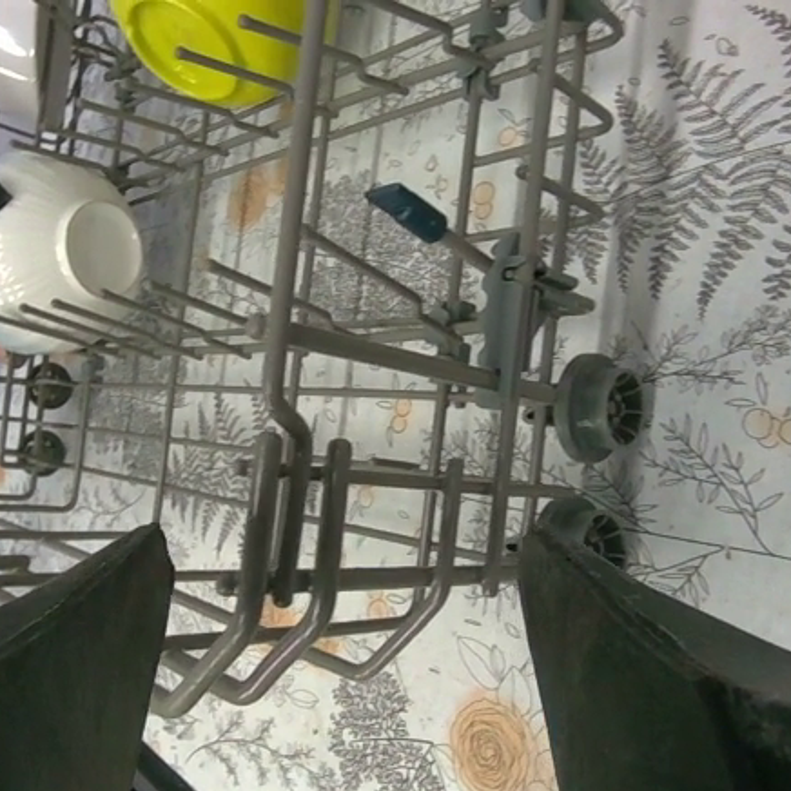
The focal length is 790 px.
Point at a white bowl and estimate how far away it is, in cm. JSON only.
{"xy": [53, 249], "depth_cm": 41.2}
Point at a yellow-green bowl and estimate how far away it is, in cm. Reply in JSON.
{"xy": [267, 53], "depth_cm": 36.0}
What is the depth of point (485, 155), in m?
0.328
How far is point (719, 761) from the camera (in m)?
0.069
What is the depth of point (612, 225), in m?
0.281
